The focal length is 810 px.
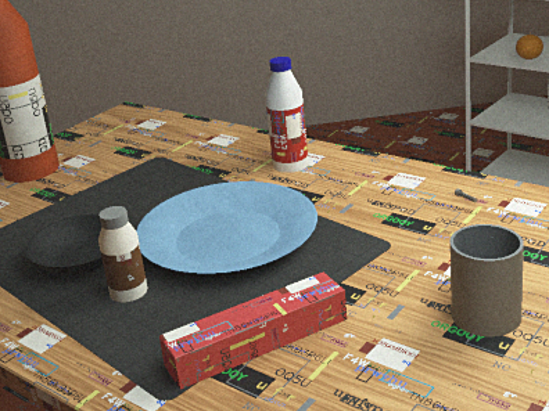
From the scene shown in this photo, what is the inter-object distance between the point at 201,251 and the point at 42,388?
0.265 meters

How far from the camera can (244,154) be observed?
1248mm

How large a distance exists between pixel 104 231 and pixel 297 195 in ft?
0.916

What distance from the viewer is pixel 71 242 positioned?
3.405ft

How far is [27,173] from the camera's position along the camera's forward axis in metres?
1.231

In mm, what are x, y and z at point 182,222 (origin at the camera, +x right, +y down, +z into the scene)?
(-120, 21, 1058)

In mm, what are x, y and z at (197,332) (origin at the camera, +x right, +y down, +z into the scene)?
(-75, 122, 795)

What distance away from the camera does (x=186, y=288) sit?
3.061 ft

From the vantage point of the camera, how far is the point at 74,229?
1046mm

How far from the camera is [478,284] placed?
0.784 metres

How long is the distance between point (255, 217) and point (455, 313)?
1.052 feet

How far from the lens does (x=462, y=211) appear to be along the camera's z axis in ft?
3.376

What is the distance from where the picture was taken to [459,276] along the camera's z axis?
0.796m

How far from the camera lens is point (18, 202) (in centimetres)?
117.5

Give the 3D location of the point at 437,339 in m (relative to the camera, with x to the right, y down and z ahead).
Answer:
(0.159, 0.130, 0.813)

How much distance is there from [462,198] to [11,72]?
659 mm
